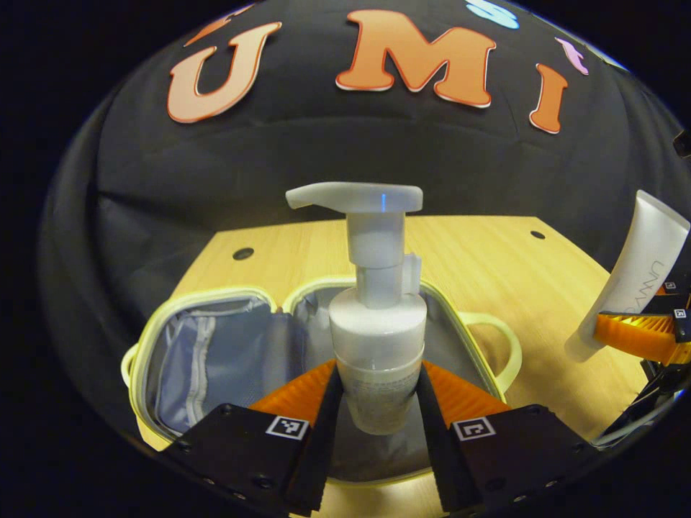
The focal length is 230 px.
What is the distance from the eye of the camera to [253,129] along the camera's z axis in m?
0.439

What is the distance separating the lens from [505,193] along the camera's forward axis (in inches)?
23.47

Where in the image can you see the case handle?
(507, 345)

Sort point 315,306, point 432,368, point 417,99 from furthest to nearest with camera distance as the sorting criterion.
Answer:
point 417,99 > point 315,306 > point 432,368

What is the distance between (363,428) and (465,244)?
0.532m

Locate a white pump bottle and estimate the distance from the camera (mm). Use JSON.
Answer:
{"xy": [376, 324], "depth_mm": 87}

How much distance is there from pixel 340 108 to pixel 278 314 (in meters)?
0.493

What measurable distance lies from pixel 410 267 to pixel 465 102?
596 millimetres

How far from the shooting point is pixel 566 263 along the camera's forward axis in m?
0.409

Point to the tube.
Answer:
[637, 274]

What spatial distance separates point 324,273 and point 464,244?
1.167 feet

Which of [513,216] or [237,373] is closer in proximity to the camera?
[237,373]

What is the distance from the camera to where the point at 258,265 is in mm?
510

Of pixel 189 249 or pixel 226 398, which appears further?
pixel 189 249

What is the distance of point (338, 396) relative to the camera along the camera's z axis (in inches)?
4.14

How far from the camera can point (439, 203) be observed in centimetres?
62.7

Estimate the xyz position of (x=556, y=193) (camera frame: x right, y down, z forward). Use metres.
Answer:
(0.700, -0.269, 0.505)

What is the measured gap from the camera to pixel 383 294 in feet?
0.298

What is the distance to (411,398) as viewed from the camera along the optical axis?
11.2 centimetres

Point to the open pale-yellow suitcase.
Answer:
(151, 345)

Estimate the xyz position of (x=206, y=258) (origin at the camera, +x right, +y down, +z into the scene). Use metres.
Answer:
(-0.379, -0.004, 0.545)
